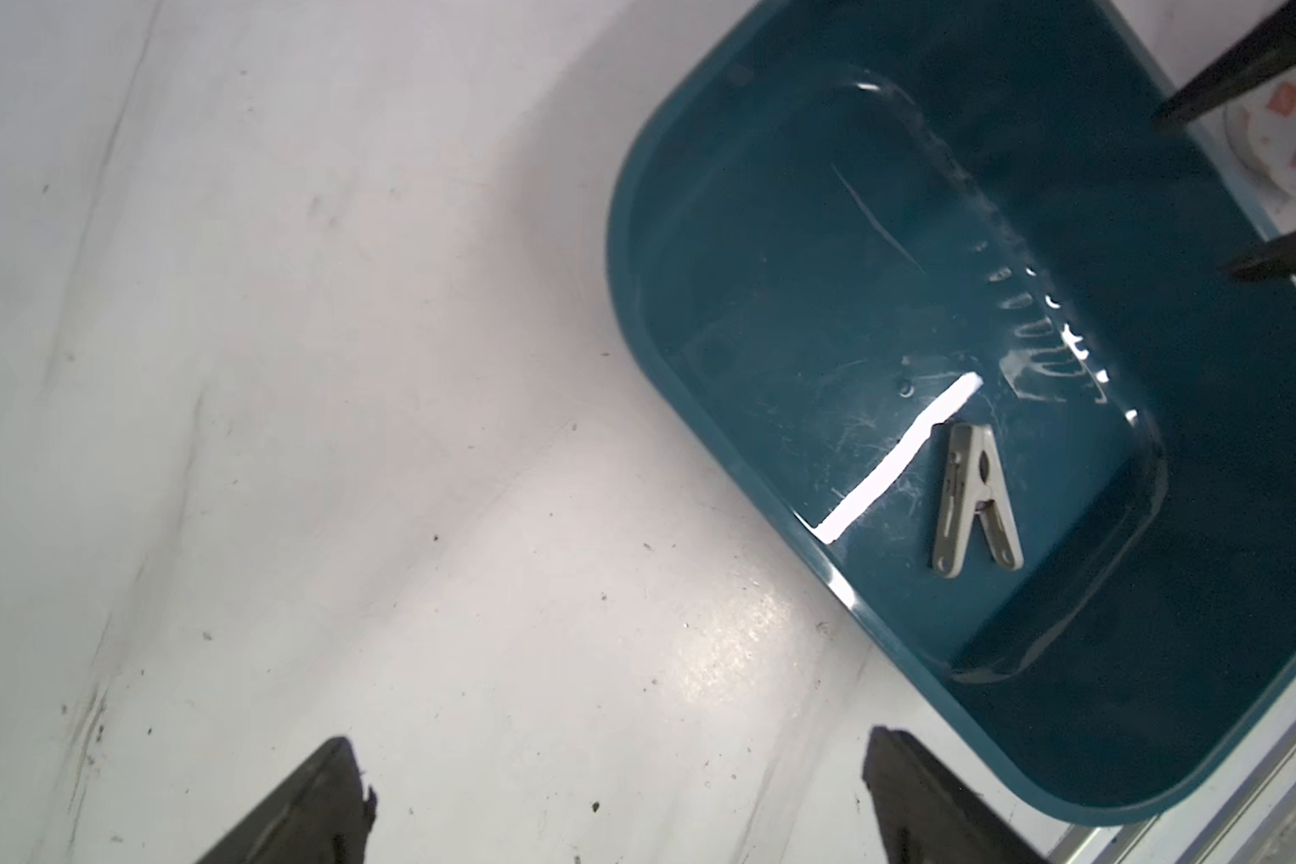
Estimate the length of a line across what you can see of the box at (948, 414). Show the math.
True span ≈ 15.9 cm
Opposite edges: (792, 548), (1224, 180)
Span in pixels = √((1224 − 792)² + (548 − 180)²) = 567 px
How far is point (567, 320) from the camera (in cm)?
20.5
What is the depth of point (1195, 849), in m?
0.245
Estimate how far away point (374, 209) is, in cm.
19.5
